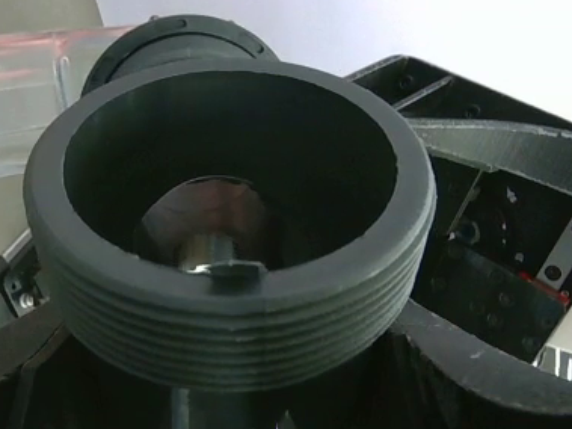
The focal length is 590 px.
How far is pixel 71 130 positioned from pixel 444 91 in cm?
17.8

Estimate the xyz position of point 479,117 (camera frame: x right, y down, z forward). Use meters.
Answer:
(0.073, -0.037, 0.232)

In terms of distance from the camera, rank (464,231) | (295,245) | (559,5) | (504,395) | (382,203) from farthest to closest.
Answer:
(559,5) > (464,231) > (295,245) > (382,203) > (504,395)

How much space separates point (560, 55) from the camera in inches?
28.03

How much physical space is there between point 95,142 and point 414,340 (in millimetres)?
60

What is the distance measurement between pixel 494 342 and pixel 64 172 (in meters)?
0.202

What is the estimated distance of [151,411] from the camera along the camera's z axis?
0.290 feet

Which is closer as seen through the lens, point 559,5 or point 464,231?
point 464,231

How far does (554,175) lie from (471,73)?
0.567 metres

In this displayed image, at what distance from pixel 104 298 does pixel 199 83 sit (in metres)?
0.047

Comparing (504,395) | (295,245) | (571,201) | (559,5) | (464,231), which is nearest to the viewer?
(504,395)

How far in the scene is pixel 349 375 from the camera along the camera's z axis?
0.094 metres

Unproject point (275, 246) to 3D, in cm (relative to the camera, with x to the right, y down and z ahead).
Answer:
(-0.2, 0.7, 12.2)

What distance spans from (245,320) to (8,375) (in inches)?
1.28

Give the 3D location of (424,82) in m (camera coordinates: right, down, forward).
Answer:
(0.056, -0.054, 0.243)

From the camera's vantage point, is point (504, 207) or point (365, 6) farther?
point (365, 6)

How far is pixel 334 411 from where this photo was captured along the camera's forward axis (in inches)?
3.74

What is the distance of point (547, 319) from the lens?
0.230m

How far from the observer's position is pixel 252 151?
114 millimetres

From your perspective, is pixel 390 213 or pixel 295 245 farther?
pixel 295 245

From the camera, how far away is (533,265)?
0.242 meters

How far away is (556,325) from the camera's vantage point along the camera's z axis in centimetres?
22.9

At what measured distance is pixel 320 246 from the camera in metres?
0.118
